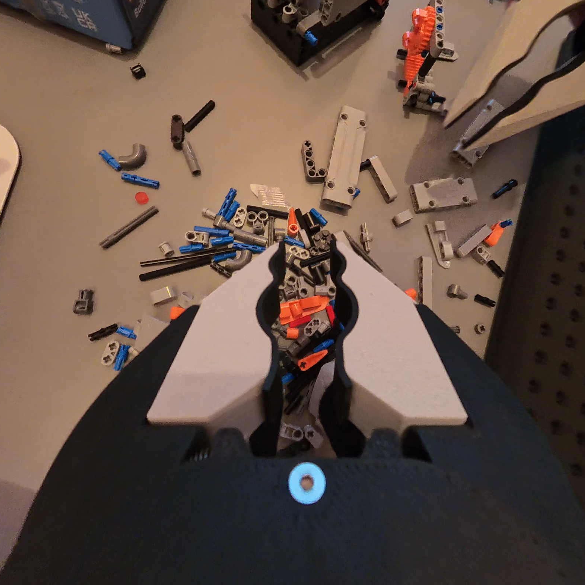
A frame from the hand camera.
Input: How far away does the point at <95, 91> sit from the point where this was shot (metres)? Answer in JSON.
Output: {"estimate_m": 0.219}
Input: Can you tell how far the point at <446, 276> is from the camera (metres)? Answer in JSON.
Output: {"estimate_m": 0.236}
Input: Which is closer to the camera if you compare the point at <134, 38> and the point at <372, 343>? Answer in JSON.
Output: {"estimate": "point at <372, 343>"}
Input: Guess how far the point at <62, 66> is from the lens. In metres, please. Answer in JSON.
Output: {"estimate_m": 0.218}
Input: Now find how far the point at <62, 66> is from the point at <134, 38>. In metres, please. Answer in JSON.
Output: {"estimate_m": 0.055}
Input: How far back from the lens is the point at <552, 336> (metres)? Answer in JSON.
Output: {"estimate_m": 0.217}
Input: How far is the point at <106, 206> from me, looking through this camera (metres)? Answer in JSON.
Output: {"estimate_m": 0.211}
